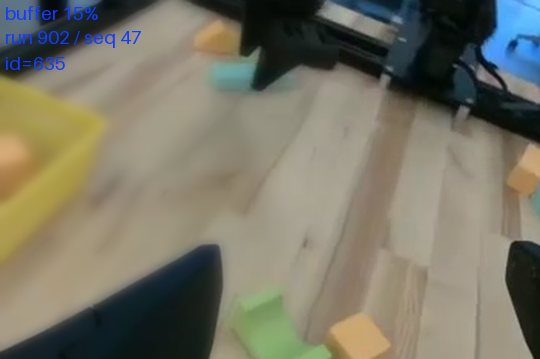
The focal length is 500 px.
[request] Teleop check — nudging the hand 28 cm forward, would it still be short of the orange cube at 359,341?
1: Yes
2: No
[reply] 2
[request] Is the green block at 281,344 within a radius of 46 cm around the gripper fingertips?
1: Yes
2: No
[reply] 1
